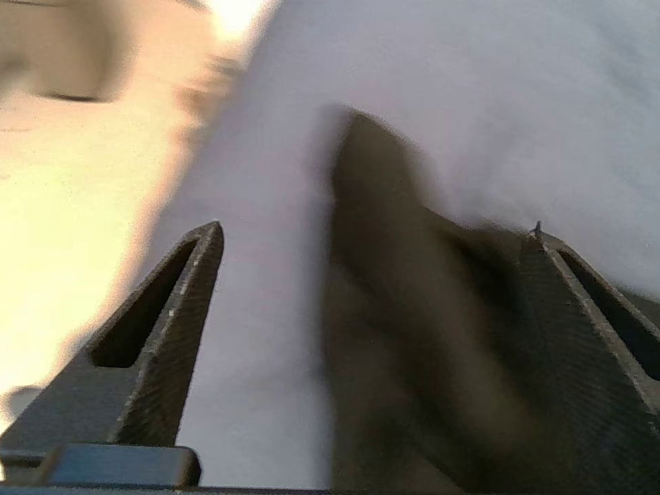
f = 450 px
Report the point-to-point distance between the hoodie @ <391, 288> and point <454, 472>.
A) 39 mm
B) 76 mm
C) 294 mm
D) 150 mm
D
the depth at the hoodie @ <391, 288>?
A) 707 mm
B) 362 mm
B
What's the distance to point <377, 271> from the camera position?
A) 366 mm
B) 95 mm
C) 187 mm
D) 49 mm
A
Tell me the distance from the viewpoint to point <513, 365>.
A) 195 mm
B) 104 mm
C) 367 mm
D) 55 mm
C
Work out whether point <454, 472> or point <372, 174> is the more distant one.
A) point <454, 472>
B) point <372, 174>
B
